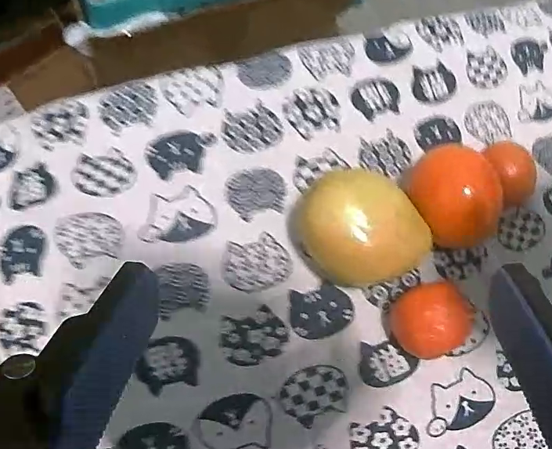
Checking: how far is pixel (481,358) from my camera right now? 28.4 cm
Checking: how far is pixel (269,43) from my camera right now? 55.9 cm
Checking: how far is pixel (367,178) from my camera right now? 26.7 cm
Checking: how far is pixel (146,178) from my camera right now? 31.2 cm
Checking: how far is pixel (500,150) from my camera right now? 30.4 cm
Checking: how far is pixel (235,231) from my camera right now? 30.8 cm
What distance is pixel (338,84) from the camera at? 34.6 cm
I'd like to know the distance between pixel (269,43) and pixel (481,358). 43.8 cm
